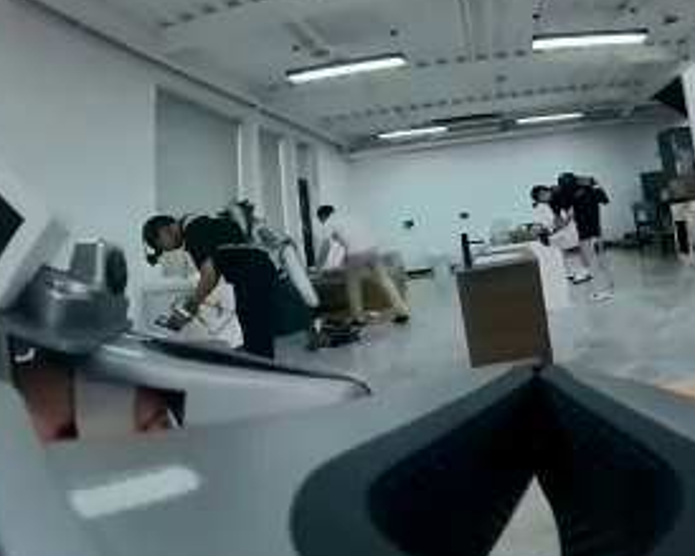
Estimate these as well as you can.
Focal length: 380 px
**Order the spot at pixel (503, 1) and the spot at pixel (523, 140) by distance to the camera: which is closest? Reply in plain English.**
Between the spot at pixel (503, 1) and the spot at pixel (523, 140), the one closer to the camera is the spot at pixel (503, 1).

**Please tell me the depth of the spot at pixel (643, 331) as seen from the camera. Reply in plain English.**
The distance from the camera to the spot at pixel (643, 331) is 2.12m.

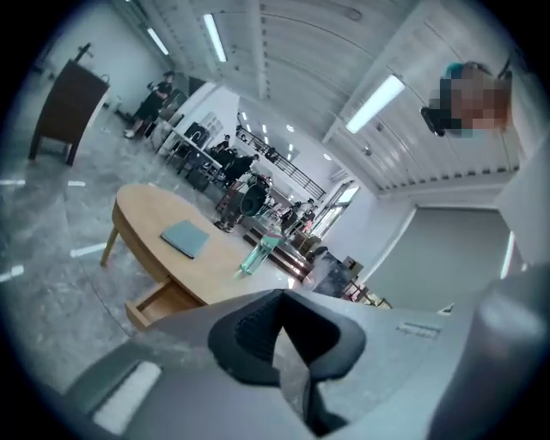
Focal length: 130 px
**Order the spot at pixel (225, 216) and the spot at pixel (251, 271) by distance to the camera: which is closest? Reply in plain English.**
Between the spot at pixel (225, 216) and the spot at pixel (251, 271), the one closer to the camera is the spot at pixel (251, 271).

**Please tell me the depth of the spot at pixel (263, 188) as seen from the camera. Reply in plain English.**
The distance from the camera to the spot at pixel (263, 188) is 1.75m.

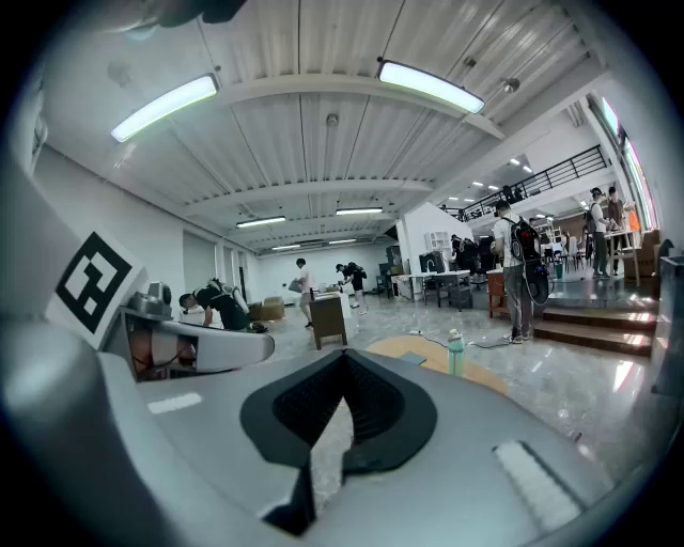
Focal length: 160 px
**Order the spot at pixel (447, 171) and the spot at pixel (383, 124) by distance to the camera: which is closest? Reply in plain English.**
Between the spot at pixel (447, 171) and the spot at pixel (383, 124), the one closer to the camera is the spot at pixel (383, 124).

**Please tell me the depth of the spot at pixel (434, 134) as seen from the camera. Reply in plain English.**
The distance from the camera to the spot at pixel (434, 134) is 1.70m.

